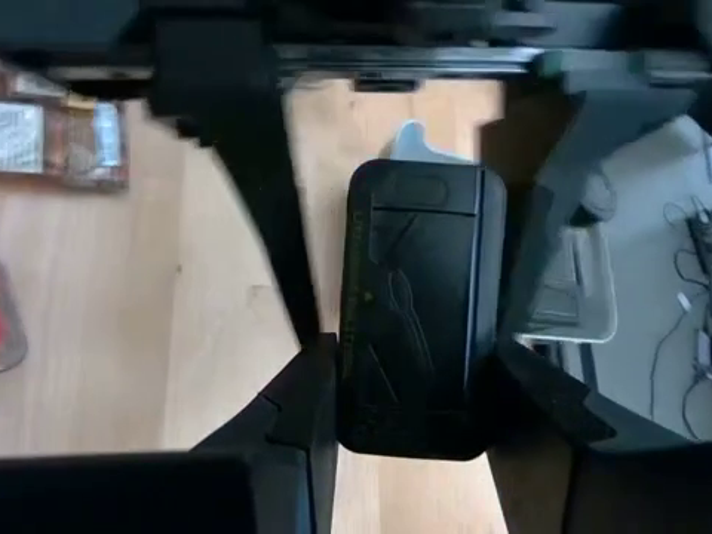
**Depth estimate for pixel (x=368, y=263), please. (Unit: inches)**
Its depth is about 4 inches.

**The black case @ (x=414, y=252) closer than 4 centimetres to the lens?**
no

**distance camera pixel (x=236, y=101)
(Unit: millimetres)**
Somewhere near 95 millimetres.

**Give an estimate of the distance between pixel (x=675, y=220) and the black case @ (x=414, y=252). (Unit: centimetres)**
I get 254 centimetres.

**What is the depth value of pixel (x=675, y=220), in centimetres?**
The depth is 217 centimetres.

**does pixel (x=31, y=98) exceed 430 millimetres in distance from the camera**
no

